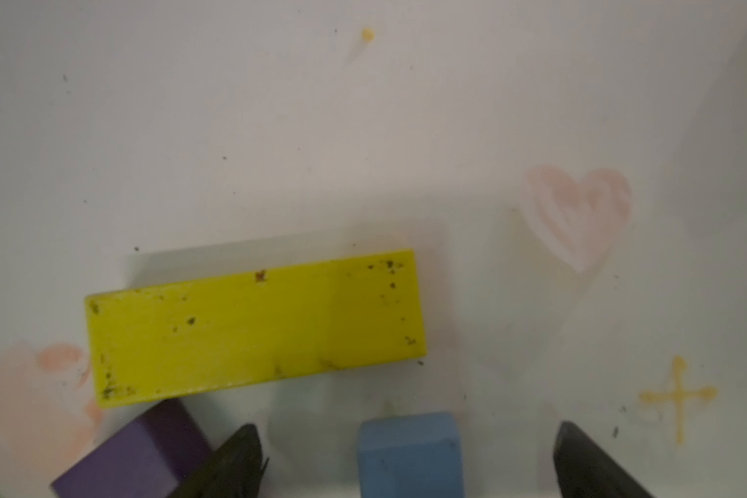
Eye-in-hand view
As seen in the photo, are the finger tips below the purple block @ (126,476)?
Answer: No
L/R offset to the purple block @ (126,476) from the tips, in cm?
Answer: Left by 7.5cm
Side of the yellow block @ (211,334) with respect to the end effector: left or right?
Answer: Left
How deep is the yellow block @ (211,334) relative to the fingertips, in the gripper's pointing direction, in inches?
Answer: 0.2in
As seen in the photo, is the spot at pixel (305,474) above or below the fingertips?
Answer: Below
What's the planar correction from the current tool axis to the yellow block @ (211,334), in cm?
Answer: Left by 5.2cm, up by 2.9cm
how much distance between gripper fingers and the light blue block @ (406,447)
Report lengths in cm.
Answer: 0.4cm
